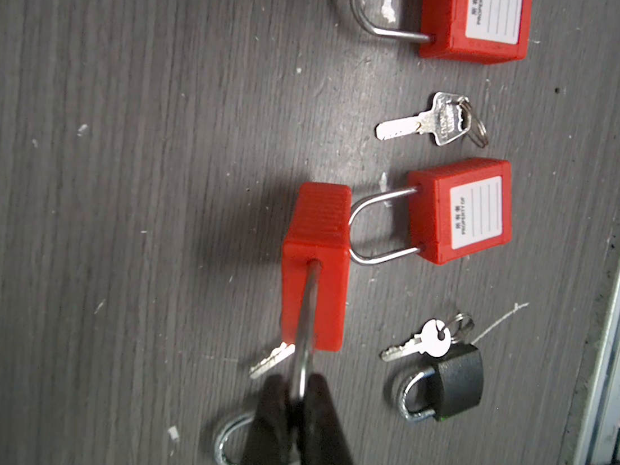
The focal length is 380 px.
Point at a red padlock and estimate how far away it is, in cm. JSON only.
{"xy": [460, 196], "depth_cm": 16.8}
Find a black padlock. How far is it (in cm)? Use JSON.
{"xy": [456, 377], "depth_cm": 19.6}
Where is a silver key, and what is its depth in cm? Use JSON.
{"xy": [431, 342], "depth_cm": 19.7}
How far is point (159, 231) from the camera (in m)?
0.145
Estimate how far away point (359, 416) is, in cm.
19.2
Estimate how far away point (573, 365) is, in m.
0.249
